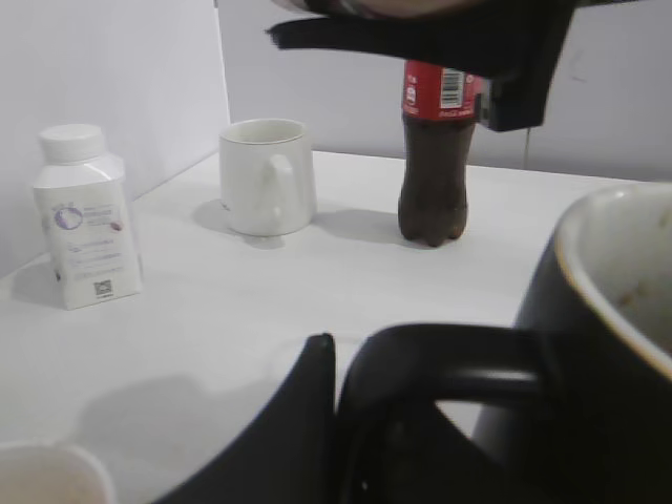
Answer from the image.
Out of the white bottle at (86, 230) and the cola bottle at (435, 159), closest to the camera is the white bottle.
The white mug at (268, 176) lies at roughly 44.7 cm from the camera.
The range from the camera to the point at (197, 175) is 62.5 cm.
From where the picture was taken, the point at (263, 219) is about 46.8 cm away.
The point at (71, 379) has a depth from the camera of 31.4 cm.
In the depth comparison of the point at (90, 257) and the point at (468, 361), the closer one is the point at (468, 361).
